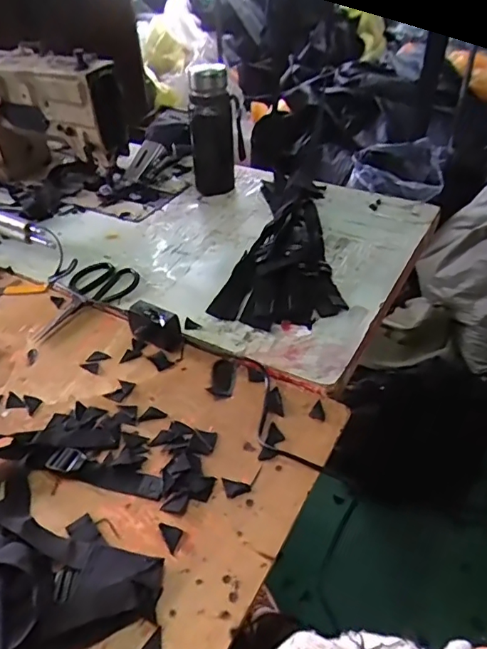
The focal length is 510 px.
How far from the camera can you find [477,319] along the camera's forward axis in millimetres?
1345

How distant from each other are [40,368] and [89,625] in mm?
325

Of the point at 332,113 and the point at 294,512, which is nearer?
the point at 294,512

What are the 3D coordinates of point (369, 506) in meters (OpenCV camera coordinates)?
(0.300, 0.432, 1.202)

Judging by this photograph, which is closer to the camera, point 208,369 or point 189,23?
point 208,369

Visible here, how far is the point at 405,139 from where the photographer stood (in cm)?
124.9

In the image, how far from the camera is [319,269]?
0.709m

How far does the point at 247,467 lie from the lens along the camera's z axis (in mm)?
535

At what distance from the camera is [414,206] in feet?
2.745

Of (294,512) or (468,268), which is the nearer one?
(294,512)

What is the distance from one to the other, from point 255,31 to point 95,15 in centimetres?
61.7

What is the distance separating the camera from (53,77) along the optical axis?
0.827 m

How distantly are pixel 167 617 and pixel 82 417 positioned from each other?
0.243 metres

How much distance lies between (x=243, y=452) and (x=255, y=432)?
0.091ft

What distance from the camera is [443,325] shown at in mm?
1387

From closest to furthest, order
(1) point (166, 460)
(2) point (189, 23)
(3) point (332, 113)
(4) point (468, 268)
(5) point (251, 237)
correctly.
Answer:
(1) point (166, 460)
(5) point (251, 237)
(4) point (468, 268)
(3) point (332, 113)
(2) point (189, 23)

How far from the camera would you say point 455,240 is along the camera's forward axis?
136.6cm

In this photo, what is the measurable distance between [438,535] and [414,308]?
22.94 inches

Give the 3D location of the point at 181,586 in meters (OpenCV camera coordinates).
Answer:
(-0.055, 0.234, 0.450)

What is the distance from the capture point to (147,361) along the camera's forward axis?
64.5 centimetres

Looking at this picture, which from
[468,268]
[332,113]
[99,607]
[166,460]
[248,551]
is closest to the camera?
[99,607]

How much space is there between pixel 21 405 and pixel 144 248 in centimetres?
32.4

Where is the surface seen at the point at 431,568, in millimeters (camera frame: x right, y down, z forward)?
(415, 537, 1115)
